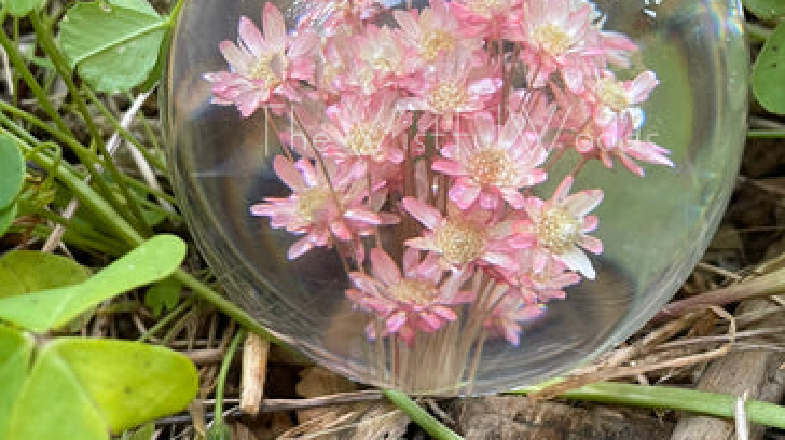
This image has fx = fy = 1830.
Along whichever side is longest, how long is the pink daisy flower @ (318, 208)?

1.7 cm.

Give me the direct distance from the pressed flower bouquet @ (443, 115) to the round glass sphere @ (453, 91).

0.3 cm.

what is distance of the pressed flower bouquet to the camera
A. 11.6 cm
B. 21.1 cm

B.

